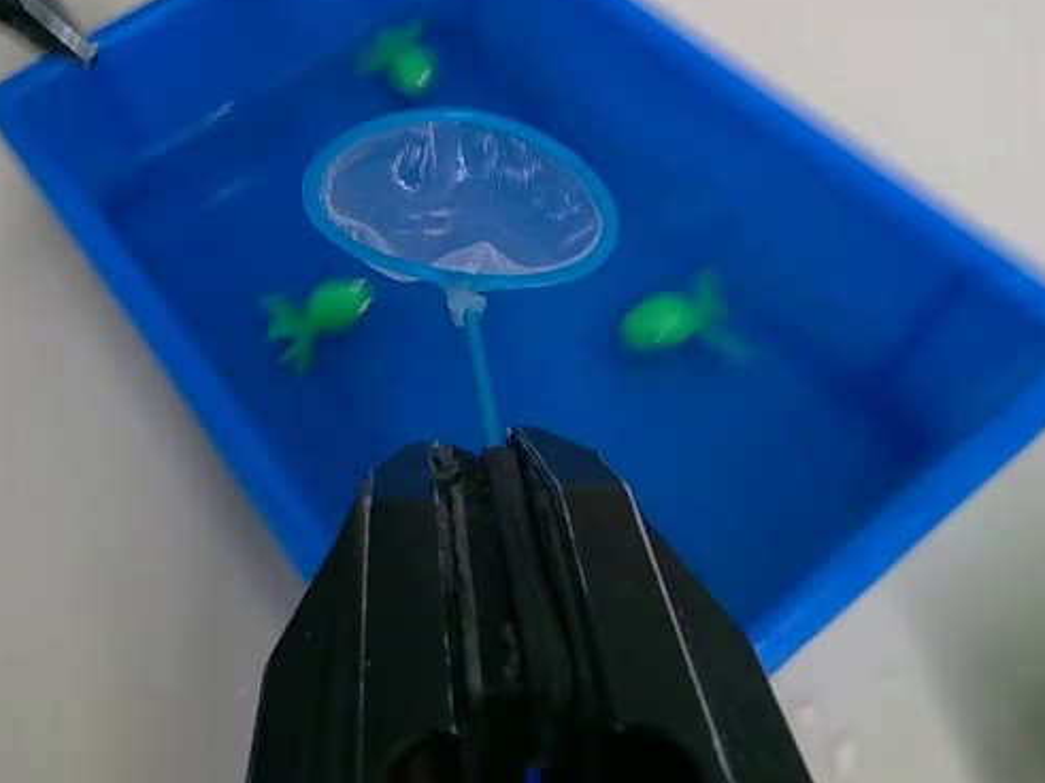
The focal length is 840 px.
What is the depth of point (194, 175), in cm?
32.3
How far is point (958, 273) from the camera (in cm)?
20.9
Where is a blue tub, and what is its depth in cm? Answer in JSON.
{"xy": [909, 362], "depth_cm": 23.0}
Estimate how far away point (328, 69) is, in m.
0.337
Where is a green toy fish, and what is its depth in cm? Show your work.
Location: (667, 320)
Edges: (644, 352), (724, 316)
Span in the image = √((724 - 644)² + (352 - 316)²) = 88 px
Actual span ≈ 2.9 cm
Distance from the camera = focal length × actual span / span in the image = 840 × 2.9 / 88 = 27.7 cm
